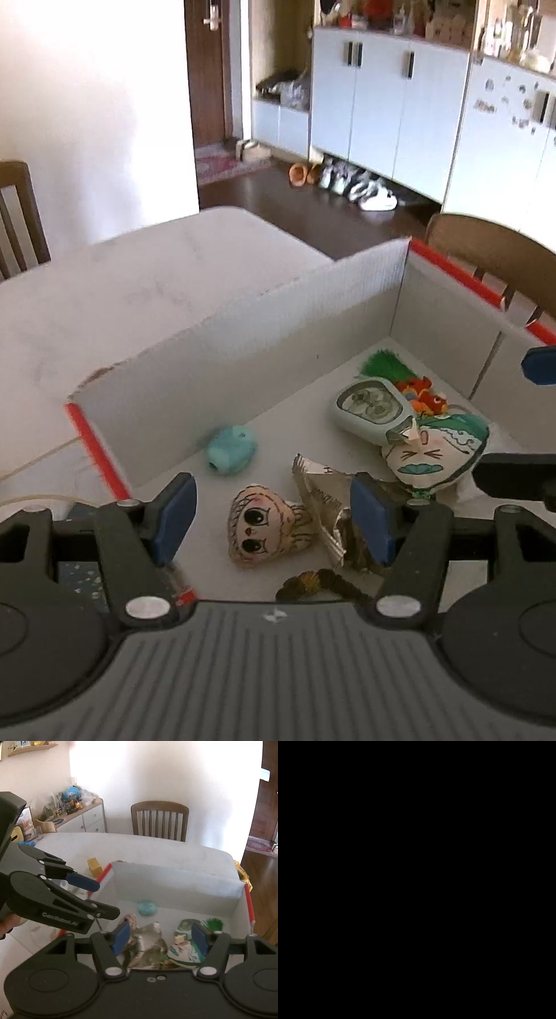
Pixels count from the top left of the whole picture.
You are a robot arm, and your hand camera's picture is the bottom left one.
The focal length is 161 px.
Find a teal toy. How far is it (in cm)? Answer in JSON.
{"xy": [146, 908], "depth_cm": 34.5}
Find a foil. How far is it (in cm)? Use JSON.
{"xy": [147, 945], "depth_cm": 24.7}
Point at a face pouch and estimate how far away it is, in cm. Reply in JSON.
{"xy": [182, 952], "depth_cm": 23.4}
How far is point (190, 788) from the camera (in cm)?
102.2
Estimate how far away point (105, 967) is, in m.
0.057
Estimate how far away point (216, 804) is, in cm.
105.2
